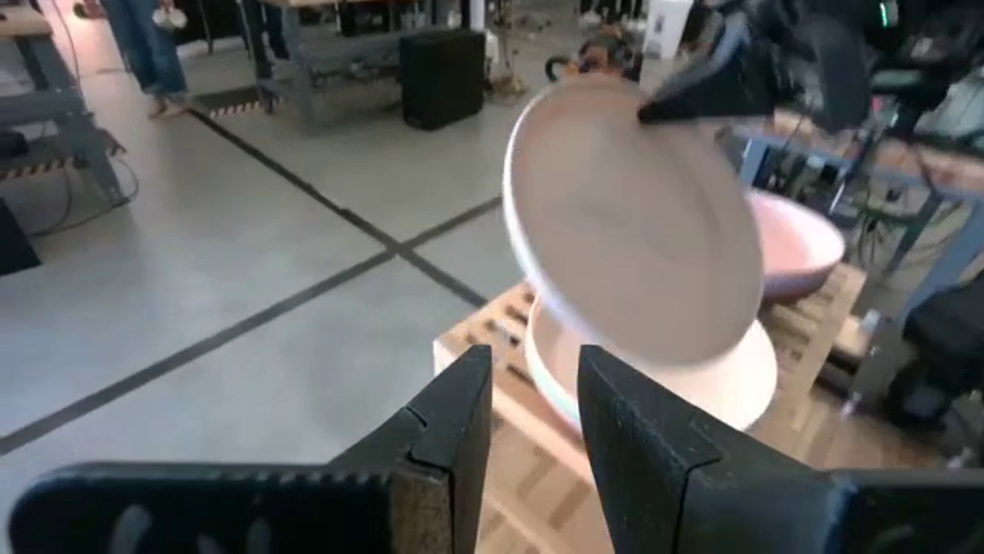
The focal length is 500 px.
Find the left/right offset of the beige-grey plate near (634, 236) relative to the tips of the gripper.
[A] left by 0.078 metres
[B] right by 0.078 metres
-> B
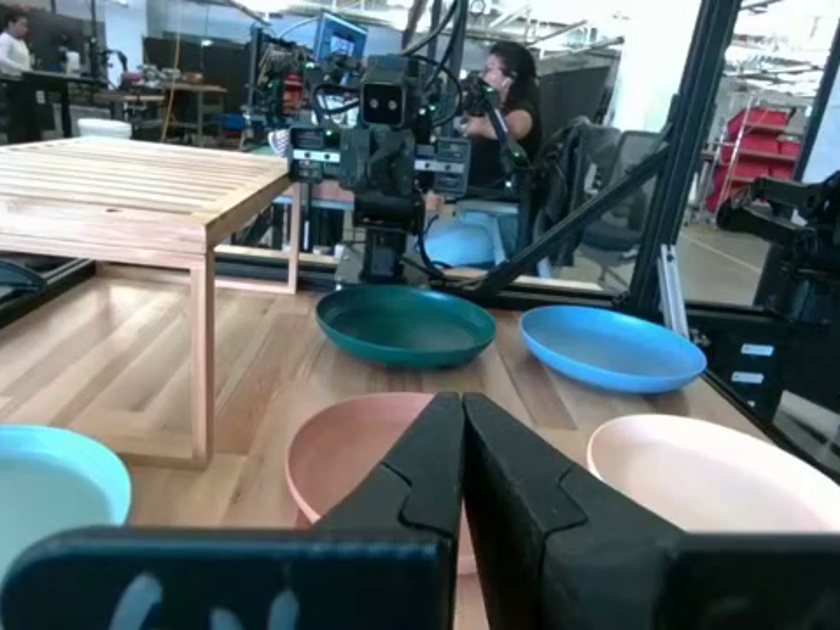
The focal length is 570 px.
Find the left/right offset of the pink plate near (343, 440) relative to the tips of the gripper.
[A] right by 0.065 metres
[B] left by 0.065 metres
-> B
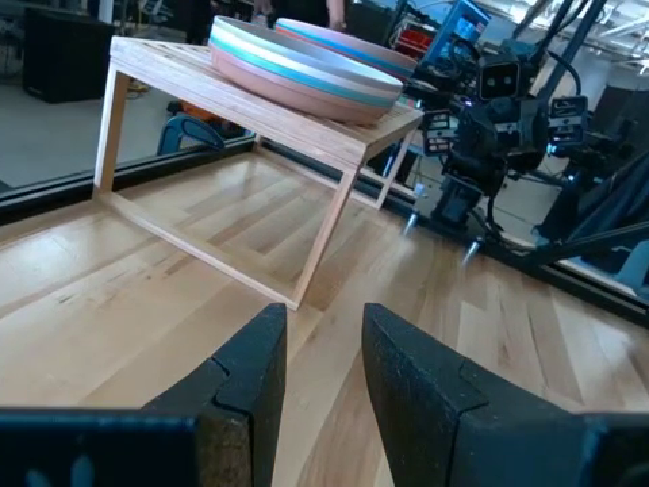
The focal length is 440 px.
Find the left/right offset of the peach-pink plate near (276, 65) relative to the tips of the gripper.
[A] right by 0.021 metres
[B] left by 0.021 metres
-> B
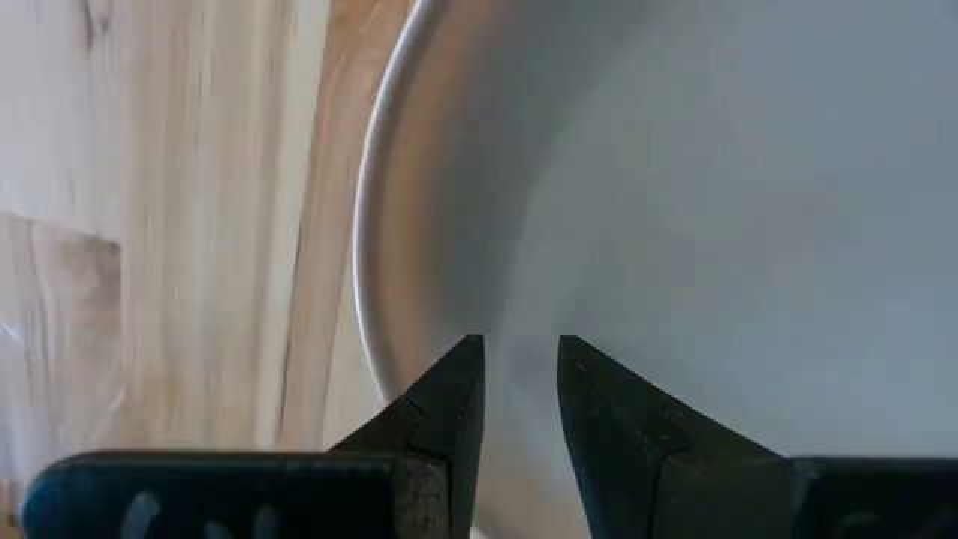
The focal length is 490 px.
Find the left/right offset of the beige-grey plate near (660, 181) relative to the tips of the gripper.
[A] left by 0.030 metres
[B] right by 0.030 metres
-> B
